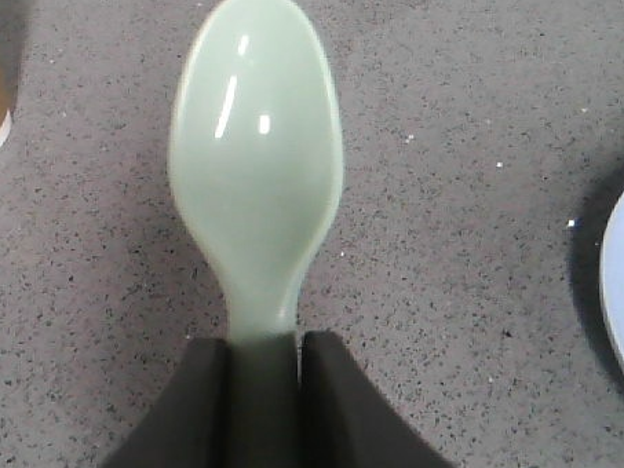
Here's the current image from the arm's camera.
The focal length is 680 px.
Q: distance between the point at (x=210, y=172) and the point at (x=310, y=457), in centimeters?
My estimate is 6.1 cm.
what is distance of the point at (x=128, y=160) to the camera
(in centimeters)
Roughly 41.4 cm from the viewpoint.
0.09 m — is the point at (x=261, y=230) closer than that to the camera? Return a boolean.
false
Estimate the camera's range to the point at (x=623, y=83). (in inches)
It's 19.0 in away.
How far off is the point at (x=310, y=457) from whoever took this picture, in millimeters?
It's 104 mm away.
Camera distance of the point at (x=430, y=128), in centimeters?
Depth: 45.0 cm.
